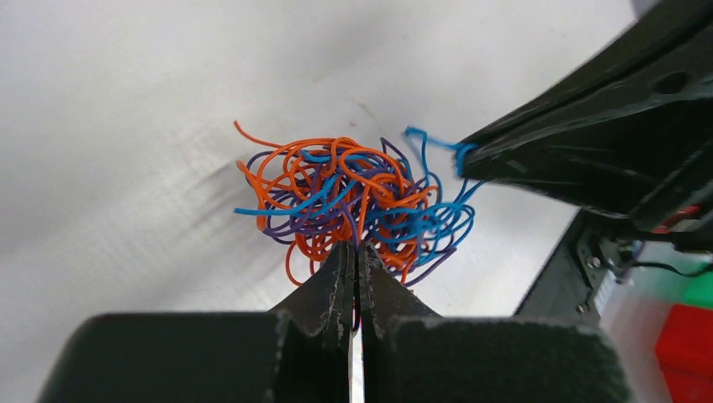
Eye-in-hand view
Question: From where this photo was taken, how far away is the spot at pixel <50, 44> (cm)? Format: JSON
Answer: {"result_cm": 15.8}

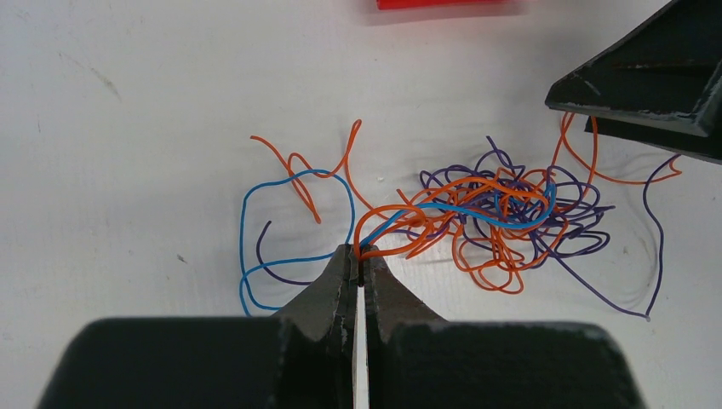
Question: From where this photo was taken, how far away is the spot at pixel <277, 125> (cm)? Format: JSON
Answer: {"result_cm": 23.9}

